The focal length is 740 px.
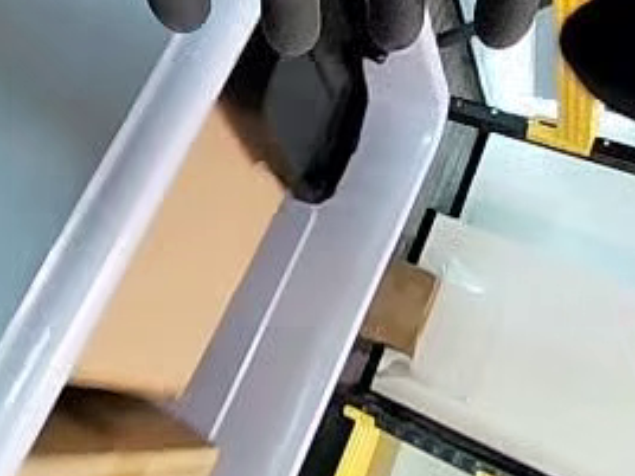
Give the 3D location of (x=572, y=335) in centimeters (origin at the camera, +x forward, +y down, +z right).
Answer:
(157.4, 20.2, 53.7)

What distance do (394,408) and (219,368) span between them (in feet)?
3.408

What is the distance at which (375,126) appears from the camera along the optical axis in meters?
0.587

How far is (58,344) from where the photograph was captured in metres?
0.294

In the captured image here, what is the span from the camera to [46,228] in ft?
1.015

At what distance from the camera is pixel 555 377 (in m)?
1.560

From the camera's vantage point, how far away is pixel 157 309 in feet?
1.429

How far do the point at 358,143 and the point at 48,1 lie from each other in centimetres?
27.0

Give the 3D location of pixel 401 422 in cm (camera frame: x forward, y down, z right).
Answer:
(150.9, 36.6, 16.8)

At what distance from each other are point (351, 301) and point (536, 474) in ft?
3.711

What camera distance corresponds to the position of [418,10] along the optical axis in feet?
0.569

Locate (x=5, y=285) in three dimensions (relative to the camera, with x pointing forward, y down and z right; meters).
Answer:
(0.308, 0.019, -0.127)

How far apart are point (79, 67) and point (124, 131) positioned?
0.147 feet

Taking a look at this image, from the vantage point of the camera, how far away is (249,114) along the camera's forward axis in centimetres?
40.0

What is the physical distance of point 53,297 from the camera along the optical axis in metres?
0.296

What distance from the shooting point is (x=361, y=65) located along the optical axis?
0.515m

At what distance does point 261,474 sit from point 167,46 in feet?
1.119
